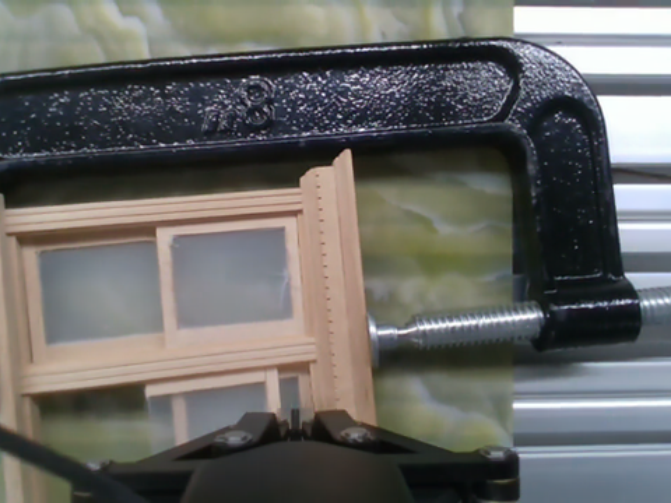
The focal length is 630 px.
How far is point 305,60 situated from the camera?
261mm

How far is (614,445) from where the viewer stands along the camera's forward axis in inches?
11.16

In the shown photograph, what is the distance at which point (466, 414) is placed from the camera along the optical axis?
0.915ft

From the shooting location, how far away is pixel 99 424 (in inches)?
10.42

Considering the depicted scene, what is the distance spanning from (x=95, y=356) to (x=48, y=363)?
0.059ft

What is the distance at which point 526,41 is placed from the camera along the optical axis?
0.269 metres

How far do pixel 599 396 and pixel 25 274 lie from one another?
247mm

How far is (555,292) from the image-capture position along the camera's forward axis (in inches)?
10.03

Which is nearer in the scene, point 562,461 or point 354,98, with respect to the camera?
point 354,98

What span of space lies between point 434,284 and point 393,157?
0.058 metres

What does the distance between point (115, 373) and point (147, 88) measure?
0.380ft

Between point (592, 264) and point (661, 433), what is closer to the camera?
point (592, 264)

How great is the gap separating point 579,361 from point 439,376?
6.2 centimetres

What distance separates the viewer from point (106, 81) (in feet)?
0.835

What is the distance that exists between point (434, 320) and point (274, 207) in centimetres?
7.9

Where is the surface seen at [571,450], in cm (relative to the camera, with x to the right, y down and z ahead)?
(10.2, 8.7, 28.2)

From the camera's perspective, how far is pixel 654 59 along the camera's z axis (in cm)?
28.6

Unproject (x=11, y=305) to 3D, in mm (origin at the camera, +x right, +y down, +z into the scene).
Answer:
(-123, 21, 237)

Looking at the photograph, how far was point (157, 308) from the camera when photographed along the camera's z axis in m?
0.257

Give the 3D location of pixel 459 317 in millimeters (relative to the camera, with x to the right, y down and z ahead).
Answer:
(49, 27, 256)

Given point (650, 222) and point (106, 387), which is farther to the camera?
point (650, 222)
